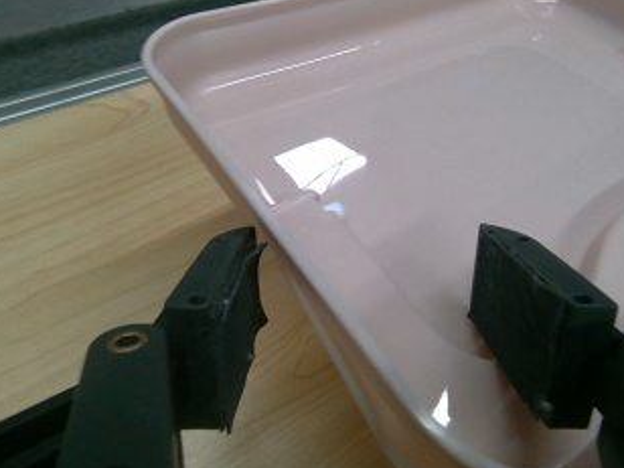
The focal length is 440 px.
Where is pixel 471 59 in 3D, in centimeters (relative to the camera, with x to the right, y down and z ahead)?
(6.9, -7.6, 18.9)

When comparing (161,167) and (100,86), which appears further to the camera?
(100,86)

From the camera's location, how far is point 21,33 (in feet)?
3.579

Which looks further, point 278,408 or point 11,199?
point 11,199

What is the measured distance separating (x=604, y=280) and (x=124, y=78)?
1.146 meters

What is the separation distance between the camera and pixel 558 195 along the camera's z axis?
15.9cm

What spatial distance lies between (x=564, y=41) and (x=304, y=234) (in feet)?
0.519

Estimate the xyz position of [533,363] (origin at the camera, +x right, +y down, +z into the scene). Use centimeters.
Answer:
(3.9, 2.3, 7.7)

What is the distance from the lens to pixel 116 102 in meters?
0.246

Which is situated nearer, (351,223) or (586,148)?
(351,223)

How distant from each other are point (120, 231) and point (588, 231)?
19.2cm

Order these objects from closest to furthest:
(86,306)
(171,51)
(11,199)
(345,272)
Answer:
(345,272) → (171,51) → (86,306) → (11,199)

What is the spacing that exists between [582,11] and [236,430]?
24.3 cm

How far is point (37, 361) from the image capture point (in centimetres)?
17.2

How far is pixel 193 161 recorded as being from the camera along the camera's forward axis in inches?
9.19

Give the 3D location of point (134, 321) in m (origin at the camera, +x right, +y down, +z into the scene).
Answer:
(-0.074, 0.037, 0.185)

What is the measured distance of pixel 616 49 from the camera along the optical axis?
19.4cm

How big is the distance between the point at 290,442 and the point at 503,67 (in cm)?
17.8

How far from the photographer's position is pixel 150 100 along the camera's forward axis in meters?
0.251

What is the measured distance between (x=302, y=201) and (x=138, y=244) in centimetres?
10.0

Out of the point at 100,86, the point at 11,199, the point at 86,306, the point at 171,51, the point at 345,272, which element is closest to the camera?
the point at 345,272

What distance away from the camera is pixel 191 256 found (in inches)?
8.05

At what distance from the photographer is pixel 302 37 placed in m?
0.179
